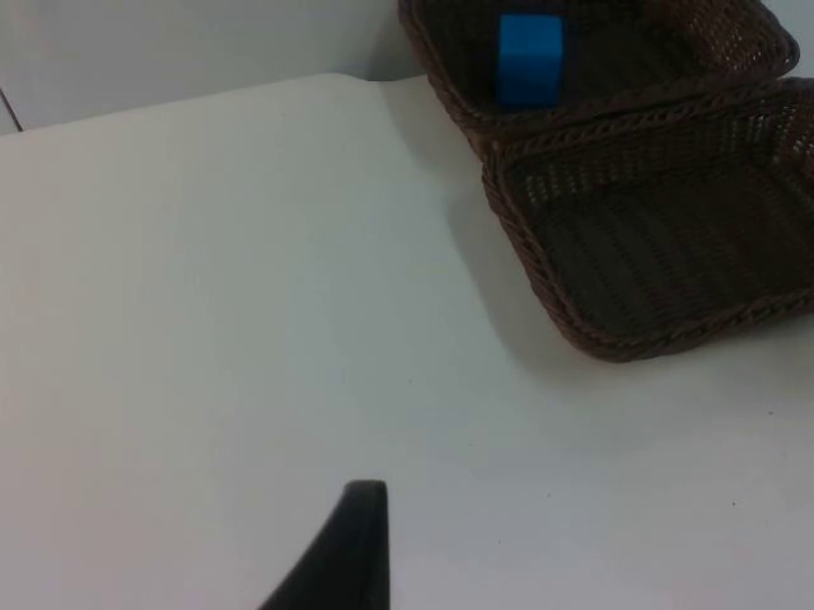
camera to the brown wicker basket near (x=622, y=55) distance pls About 69.4 cm.
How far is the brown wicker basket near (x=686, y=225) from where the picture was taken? About 58.5 cm.
